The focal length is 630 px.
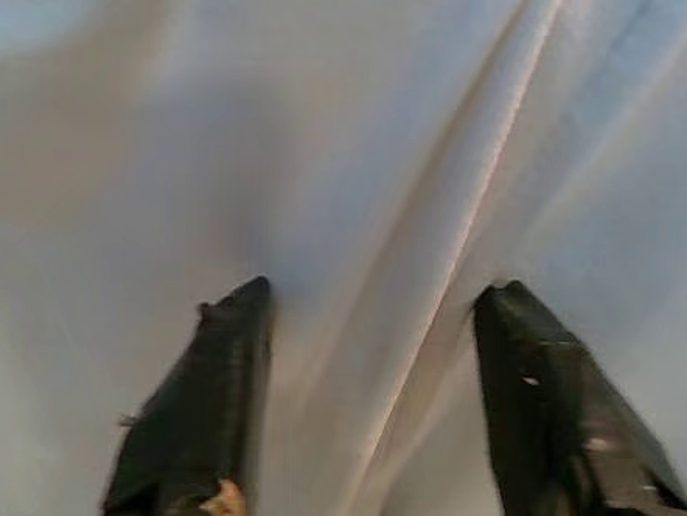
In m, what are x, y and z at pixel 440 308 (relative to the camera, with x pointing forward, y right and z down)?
(0.103, 0.016, 0.008)

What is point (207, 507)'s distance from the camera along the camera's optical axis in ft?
0.234

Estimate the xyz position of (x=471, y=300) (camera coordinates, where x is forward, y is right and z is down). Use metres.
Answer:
(0.102, 0.020, 0.007)

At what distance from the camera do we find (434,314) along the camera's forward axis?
103 mm

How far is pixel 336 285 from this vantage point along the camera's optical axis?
0.107 meters

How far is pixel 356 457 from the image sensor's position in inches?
4.62

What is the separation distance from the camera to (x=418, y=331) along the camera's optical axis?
4.05 inches

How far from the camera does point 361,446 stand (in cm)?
11.7

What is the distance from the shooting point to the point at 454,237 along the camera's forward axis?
98 mm

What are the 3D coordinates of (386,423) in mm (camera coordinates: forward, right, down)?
(115, 8, 30)

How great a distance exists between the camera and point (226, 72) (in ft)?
0.320

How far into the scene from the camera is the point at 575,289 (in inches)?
3.91
